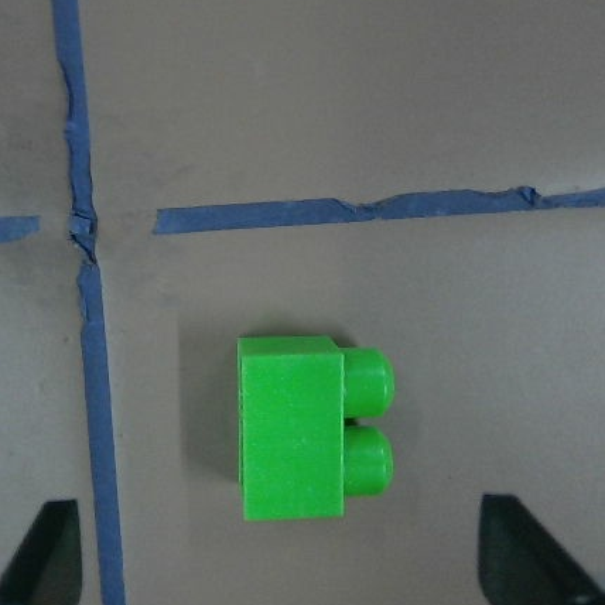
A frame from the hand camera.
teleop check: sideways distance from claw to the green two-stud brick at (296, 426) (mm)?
Right: 13 millimeters.
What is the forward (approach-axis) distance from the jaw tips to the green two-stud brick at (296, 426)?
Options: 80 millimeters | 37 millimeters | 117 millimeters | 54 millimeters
80 millimeters
